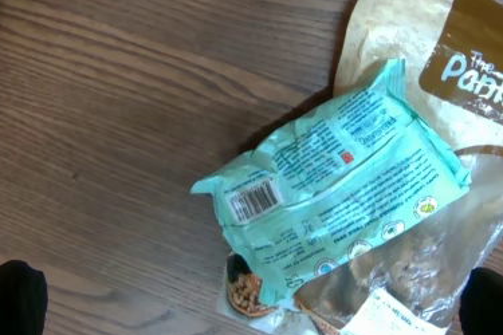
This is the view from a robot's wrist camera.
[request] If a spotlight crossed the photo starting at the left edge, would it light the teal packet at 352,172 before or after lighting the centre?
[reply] after
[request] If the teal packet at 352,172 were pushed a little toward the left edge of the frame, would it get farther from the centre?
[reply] no
